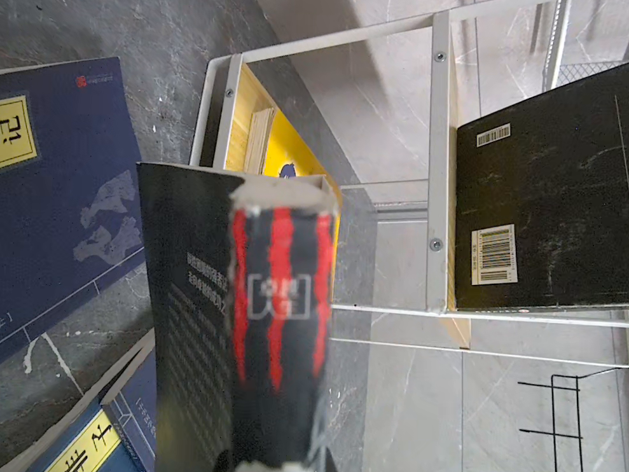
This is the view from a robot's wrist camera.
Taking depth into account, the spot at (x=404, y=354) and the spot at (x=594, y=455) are 0.351 meters apart.
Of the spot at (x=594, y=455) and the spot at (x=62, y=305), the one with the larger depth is the spot at (x=594, y=455).
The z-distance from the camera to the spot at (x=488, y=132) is 0.345 meters.
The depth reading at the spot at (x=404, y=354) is 0.951 meters.
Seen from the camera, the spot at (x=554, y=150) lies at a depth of 0.306 meters.
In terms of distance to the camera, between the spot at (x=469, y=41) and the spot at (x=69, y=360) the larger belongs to the spot at (x=469, y=41).
